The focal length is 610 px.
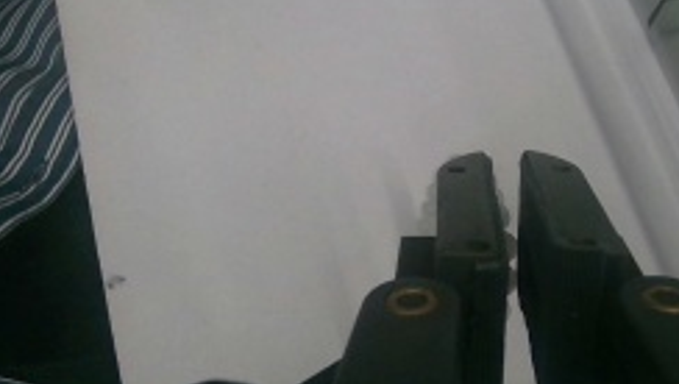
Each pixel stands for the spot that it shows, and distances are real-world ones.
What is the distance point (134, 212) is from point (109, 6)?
0.070 m

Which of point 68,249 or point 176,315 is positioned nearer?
point 176,315

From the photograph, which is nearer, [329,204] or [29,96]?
[329,204]

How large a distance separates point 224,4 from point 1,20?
176 mm

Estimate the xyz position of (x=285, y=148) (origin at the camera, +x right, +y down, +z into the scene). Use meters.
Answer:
(-0.015, -0.013, 0.184)

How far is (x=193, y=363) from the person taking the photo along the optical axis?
17.3cm

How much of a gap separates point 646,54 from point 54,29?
263 mm

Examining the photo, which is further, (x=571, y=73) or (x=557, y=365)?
(x=571, y=73)

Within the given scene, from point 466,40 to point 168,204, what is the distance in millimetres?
102

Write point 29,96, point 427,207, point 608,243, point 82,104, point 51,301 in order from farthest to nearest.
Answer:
point 29,96
point 51,301
point 82,104
point 427,207
point 608,243

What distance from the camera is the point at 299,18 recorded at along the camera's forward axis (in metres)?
0.195

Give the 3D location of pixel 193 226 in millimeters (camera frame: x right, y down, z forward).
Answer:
(-41, 10, 183)

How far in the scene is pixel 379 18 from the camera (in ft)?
0.628

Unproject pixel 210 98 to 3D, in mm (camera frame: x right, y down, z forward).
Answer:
(-38, -29, 192)

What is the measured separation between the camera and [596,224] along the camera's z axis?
0.252ft

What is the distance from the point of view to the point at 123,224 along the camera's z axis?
0.185 metres

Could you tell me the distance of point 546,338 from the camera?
0.075 metres

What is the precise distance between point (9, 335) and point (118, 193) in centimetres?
7.9

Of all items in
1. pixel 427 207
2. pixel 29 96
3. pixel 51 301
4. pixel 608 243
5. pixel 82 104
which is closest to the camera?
pixel 608 243

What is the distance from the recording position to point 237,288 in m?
0.176

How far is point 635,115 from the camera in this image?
0.172m

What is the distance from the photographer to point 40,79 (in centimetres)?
28.4

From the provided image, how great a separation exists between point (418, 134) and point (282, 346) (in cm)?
7.1
